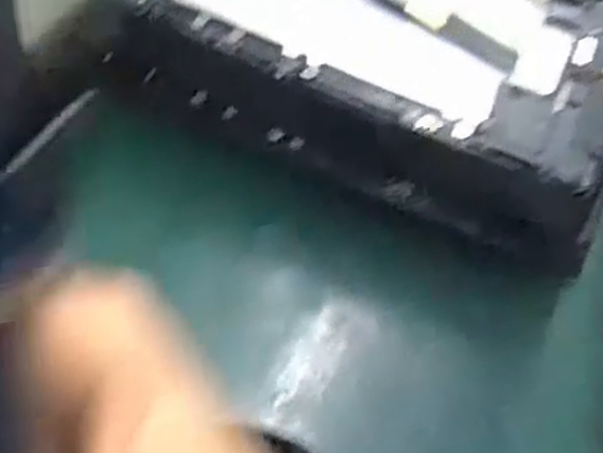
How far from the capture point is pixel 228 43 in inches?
13.79

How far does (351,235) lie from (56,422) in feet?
0.814

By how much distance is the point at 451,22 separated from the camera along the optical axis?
1.189 ft

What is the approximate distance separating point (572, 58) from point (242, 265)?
0.159m

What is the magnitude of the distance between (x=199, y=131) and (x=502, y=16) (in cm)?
13.6

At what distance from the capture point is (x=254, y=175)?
15.48 inches

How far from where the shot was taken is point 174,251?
392 millimetres

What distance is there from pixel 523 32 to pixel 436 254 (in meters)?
0.097

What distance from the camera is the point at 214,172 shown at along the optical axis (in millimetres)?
394

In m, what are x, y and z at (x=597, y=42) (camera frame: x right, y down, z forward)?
(0.116, -0.073, 0.361)

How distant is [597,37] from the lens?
0.363 m

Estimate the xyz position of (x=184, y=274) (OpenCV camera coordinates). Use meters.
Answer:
(-0.051, 0.020, 0.390)

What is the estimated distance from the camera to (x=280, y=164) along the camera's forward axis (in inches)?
15.45

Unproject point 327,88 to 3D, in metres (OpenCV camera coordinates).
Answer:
(0.009, -0.053, 0.348)

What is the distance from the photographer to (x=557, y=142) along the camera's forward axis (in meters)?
0.343

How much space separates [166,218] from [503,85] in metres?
0.152

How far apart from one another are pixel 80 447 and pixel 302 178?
0.250 metres

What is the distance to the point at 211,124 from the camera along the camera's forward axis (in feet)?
1.291
